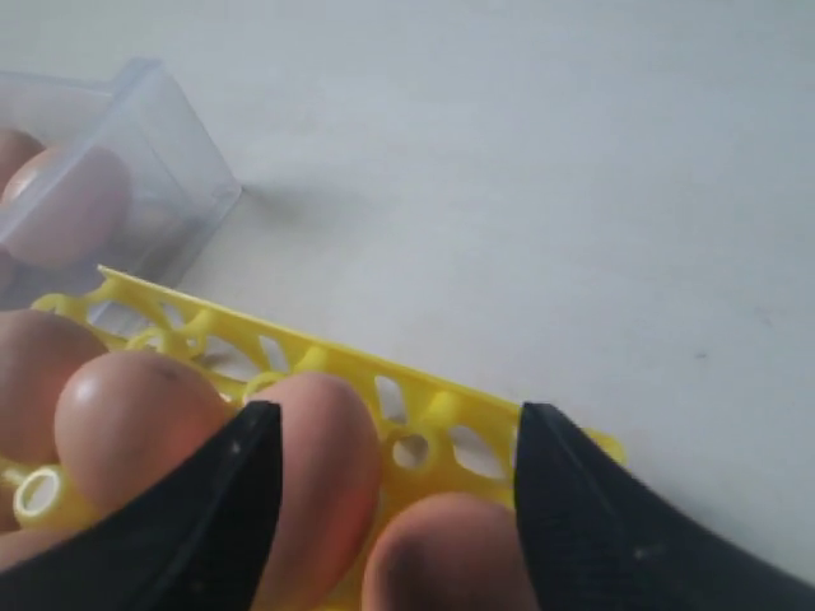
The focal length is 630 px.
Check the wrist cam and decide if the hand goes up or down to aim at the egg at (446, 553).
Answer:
down
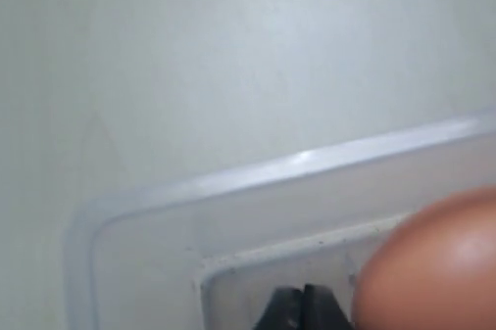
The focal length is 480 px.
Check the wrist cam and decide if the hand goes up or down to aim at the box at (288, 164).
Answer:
up
